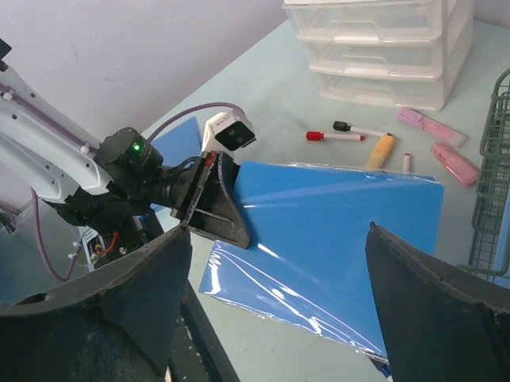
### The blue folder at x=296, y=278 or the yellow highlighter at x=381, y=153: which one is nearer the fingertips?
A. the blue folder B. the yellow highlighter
A

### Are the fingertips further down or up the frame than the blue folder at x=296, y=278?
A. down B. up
B

